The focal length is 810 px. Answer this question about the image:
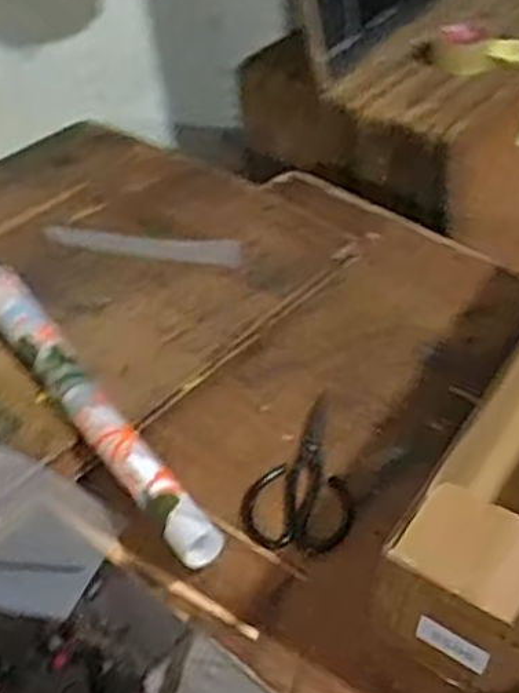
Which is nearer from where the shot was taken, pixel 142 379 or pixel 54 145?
pixel 142 379

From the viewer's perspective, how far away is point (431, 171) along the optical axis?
128.0cm

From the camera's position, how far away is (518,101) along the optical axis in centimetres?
133.2

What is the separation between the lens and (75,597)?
2.503ft

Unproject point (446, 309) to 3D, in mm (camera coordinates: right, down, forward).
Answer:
(229, -44, 983)

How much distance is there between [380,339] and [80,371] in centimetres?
34.0

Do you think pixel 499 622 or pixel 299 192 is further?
pixel 299 192

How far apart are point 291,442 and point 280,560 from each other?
0.134m

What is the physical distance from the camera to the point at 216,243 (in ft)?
3.572

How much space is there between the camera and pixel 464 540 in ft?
1.902

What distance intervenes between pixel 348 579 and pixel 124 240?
1.780 ft

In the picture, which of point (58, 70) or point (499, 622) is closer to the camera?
point (499, 622)

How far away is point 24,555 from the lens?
30.01 inches

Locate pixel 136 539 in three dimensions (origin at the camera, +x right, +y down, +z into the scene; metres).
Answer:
(-0.118, 0.188, 0.783)

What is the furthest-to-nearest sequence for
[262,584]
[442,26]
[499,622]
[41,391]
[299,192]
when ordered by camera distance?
[442,26] > [299,192] > [41,391] > [262,584] > [499,622]

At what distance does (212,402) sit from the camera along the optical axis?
35.42 inches

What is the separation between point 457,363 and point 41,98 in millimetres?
867

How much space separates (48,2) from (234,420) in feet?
2.587

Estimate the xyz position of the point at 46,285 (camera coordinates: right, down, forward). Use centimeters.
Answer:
(-26.0, -7.1, 102.9)

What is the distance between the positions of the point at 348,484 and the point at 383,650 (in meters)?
0.177

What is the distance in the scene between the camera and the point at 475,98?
1286 mm

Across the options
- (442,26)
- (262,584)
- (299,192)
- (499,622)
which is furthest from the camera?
(442,26)

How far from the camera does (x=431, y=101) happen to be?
1259mm
